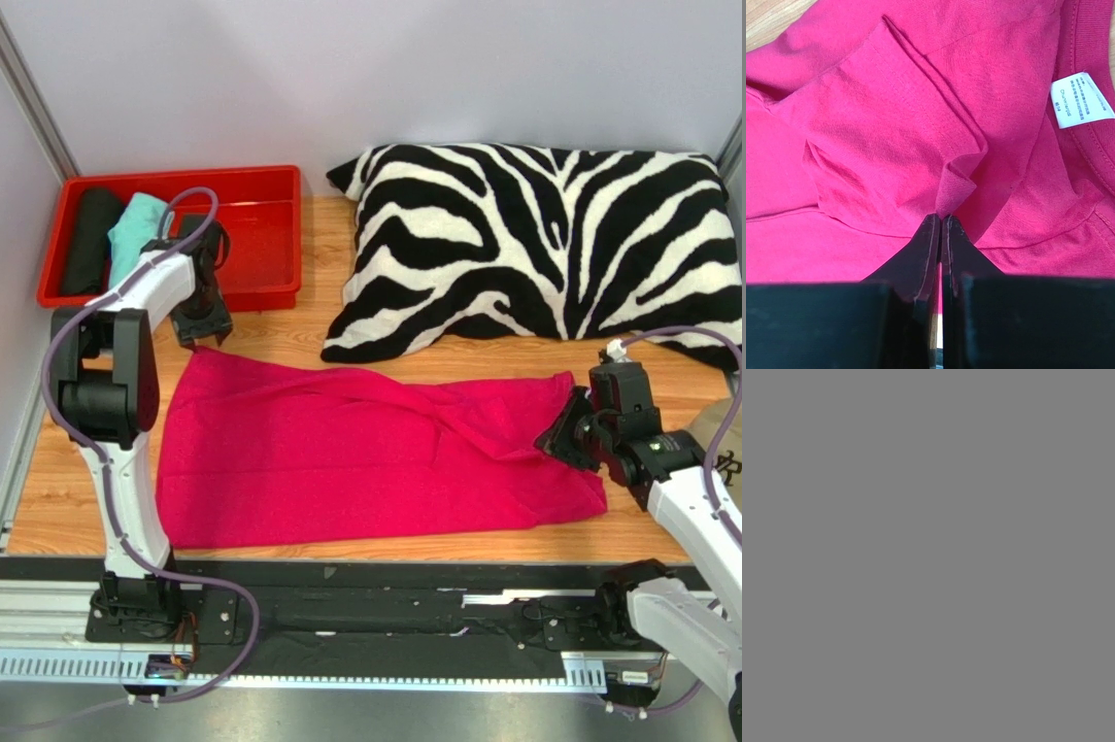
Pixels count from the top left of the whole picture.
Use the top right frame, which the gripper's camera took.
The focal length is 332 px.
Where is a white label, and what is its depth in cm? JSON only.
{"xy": [1082, 99], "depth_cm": 16.9}
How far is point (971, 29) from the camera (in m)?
0.18
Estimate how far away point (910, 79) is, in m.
0.20
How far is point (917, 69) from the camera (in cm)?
20.1
